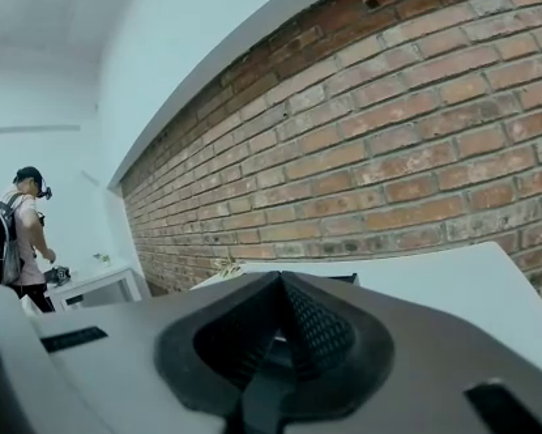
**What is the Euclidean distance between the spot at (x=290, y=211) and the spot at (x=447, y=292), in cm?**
approximately 42.3 centimeters

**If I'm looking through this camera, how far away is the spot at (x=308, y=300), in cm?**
approximately 8.8 centimeters

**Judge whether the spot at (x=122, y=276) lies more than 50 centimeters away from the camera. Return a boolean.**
true

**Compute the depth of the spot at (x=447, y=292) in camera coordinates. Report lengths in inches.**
approximately 9.8 inches

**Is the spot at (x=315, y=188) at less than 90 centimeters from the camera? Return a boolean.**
true

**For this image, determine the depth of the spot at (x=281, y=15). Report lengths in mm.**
approximately 343 millimeters

